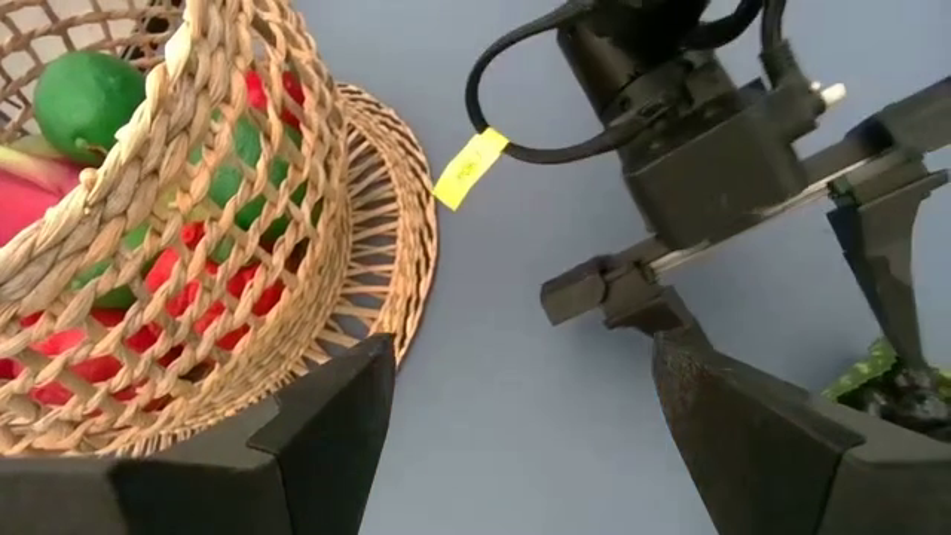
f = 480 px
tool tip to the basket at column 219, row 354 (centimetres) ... 18.4
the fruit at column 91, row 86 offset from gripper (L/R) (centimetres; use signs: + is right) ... -24.0
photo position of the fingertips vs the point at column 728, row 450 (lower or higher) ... higher
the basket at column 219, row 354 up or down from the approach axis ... down
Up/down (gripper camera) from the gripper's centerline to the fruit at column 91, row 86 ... up
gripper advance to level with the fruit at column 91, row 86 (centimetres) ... 20.4
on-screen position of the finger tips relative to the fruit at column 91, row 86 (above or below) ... below
